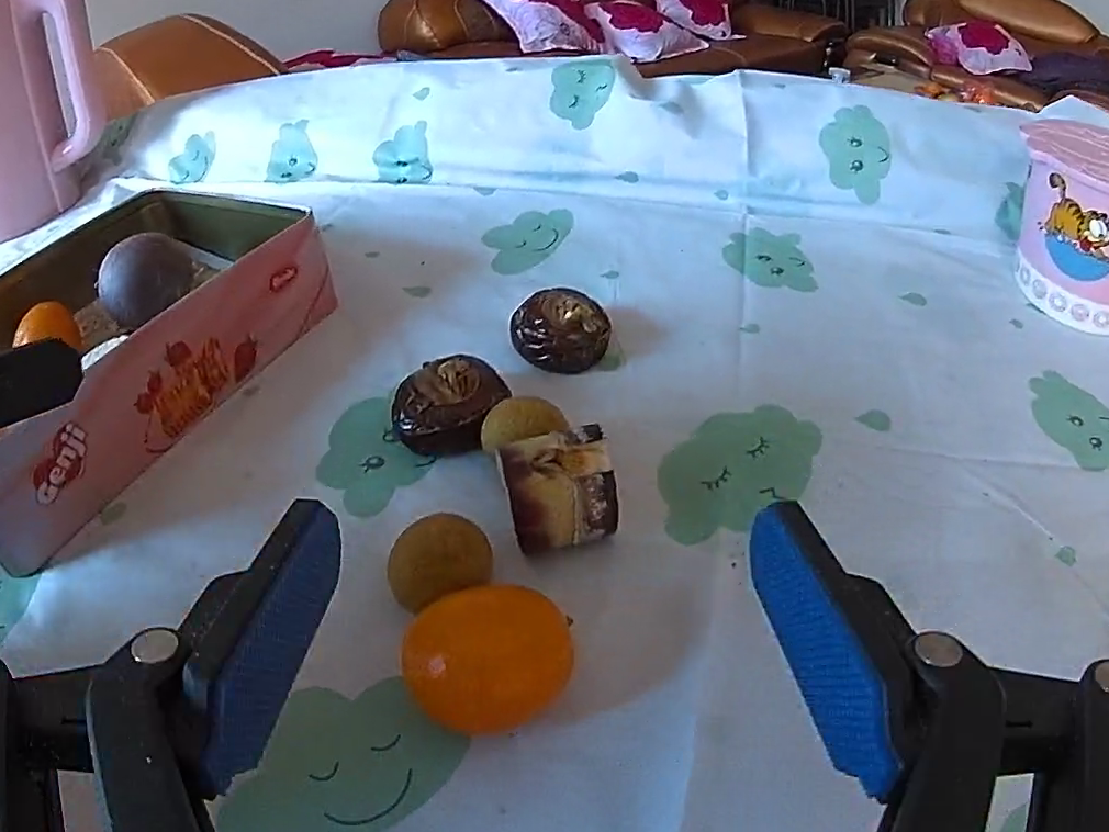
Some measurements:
To set a sponge in the same half of the image as the pink kettle at (6, 150), should the robot put it in the right or left half?
Answer: left
If the arm slides the pink kettle at (6, 150) to the right in the image, does that move it toward or away from the round brown cake-like puck at (561, 329)?
Answer: toward
Once the picture is rotated 180 degrees, which would have the larger top-origin y pixel value, the pink kettle at (6, 150) or the round brown cake-like puck at (561, 329)?
Answer: the pink kettle
If the camera focused exactly on the smaller orange at (488, 656), would the pink kettle at (6, 150) be blurred because it lies in front of the focus or behind the focus?
Answer: behind the focus
